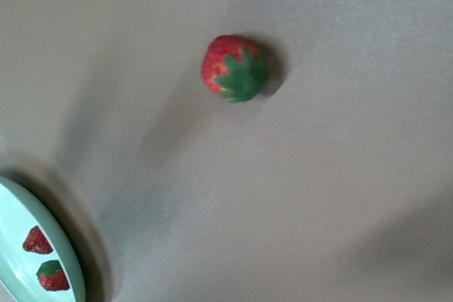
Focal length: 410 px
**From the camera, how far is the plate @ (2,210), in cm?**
45.2 cm

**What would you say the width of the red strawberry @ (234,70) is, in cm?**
3.2 cm

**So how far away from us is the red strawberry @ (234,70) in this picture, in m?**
0.195 m

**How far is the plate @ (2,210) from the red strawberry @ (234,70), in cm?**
38.1 cm

